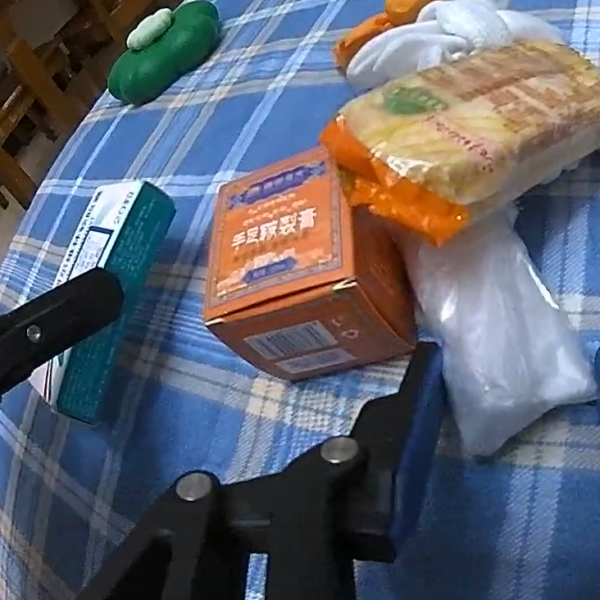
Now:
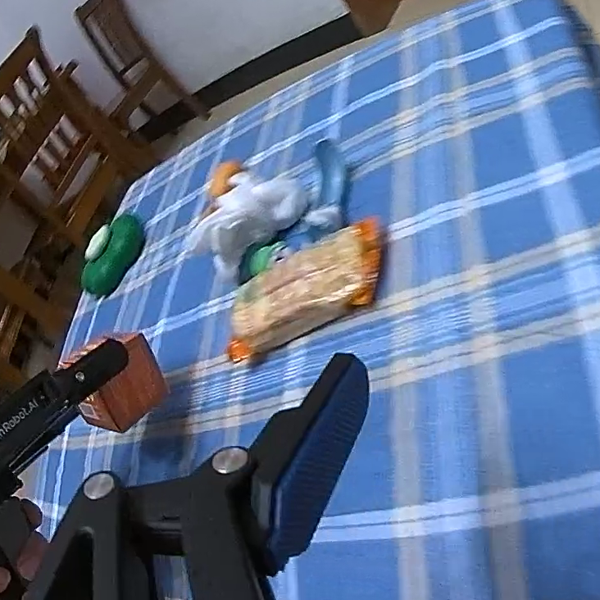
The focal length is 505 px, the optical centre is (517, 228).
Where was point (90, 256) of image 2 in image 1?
[133, 44]
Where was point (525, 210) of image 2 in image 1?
out of view
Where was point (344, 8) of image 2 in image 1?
out of view
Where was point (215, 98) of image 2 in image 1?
out of view
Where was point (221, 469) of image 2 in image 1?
on the gripper
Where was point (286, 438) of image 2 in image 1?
on the gripper
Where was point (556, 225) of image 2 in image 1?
out of view
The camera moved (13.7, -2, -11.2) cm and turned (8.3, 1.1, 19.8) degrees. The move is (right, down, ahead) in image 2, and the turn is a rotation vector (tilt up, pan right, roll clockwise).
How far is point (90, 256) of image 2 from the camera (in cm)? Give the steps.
In image 1: (133, 44)
Lens distortion: too large to triangulate
Estimated depth: about 36.4 cm
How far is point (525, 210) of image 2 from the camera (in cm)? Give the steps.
In image 1: out of view, so can't triangulate
Estimated depth: about 24.5 cm
